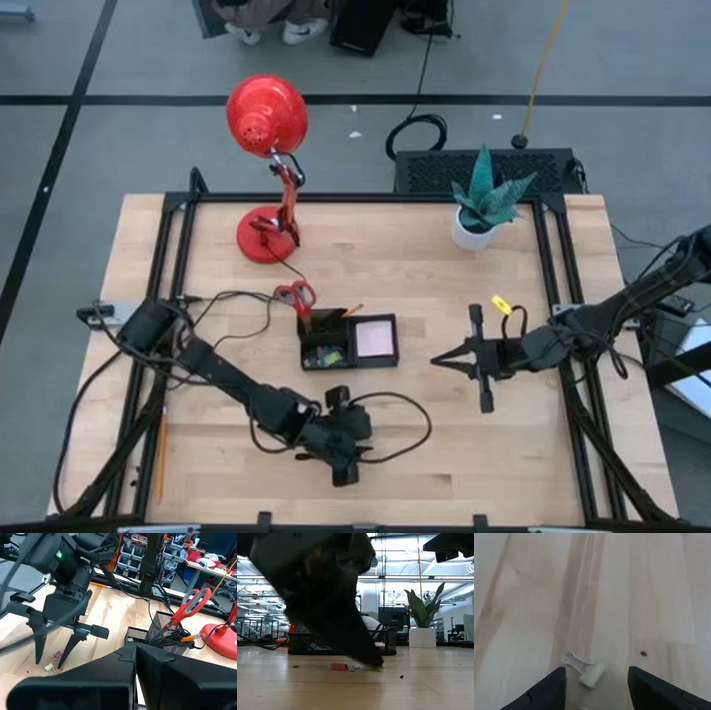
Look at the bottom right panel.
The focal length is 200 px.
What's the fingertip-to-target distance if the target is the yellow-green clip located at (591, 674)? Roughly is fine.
1 cm
